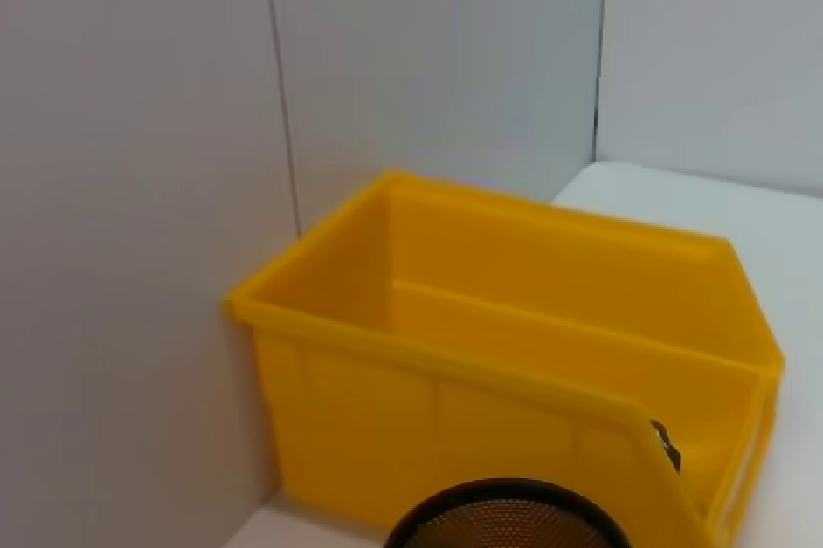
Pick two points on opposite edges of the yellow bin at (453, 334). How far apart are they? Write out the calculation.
Actual span ≈ 25.2 cm
Edge pixels: (232, 292), (766, 444)
Span in the image = sqrt((766 - 232)^2 + (444 - 292)^2) = 555 px
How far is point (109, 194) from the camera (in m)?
0.372
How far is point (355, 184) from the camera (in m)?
0.527
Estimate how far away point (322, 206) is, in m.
0.505
